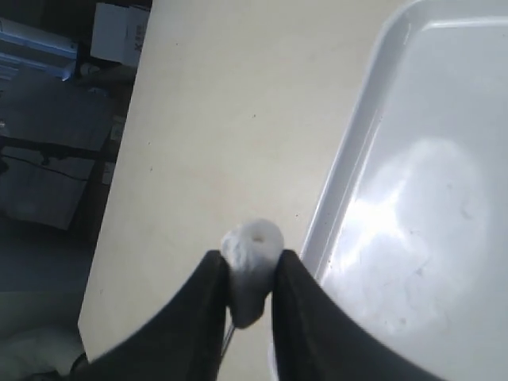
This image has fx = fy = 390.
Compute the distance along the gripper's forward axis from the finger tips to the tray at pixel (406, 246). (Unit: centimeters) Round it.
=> 8 cm in the pointing direction.
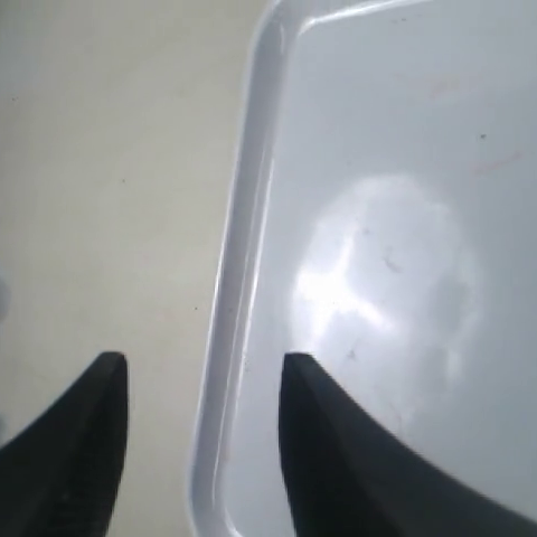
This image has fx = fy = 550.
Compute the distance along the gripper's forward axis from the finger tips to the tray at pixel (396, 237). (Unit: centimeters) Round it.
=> 7 cm in the pointing direction.
